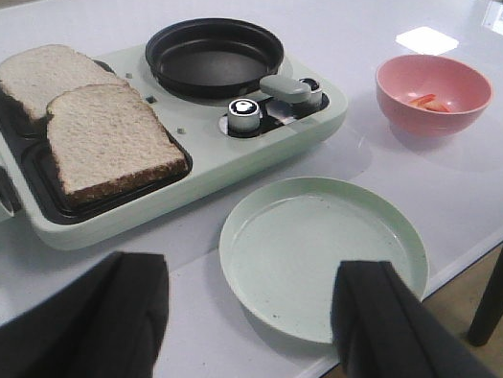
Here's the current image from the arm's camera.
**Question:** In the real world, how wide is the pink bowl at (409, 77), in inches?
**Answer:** around 5.2 inches

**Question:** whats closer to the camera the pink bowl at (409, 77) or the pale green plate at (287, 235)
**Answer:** the pale green plate

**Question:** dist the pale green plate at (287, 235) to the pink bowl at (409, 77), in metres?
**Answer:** around 0.303 metres

